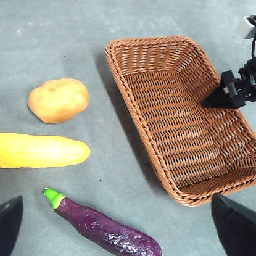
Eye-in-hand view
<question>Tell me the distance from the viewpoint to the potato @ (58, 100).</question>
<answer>39 cm.</answer>
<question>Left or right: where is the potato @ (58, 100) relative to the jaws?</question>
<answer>Left.</answer>
